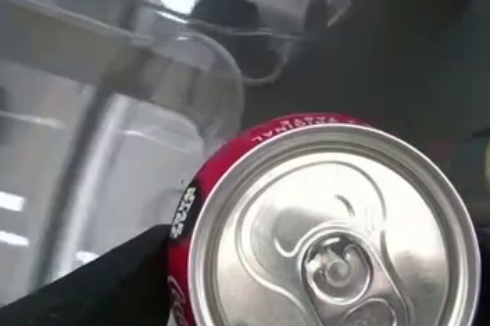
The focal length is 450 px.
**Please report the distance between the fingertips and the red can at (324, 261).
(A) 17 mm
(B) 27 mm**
B

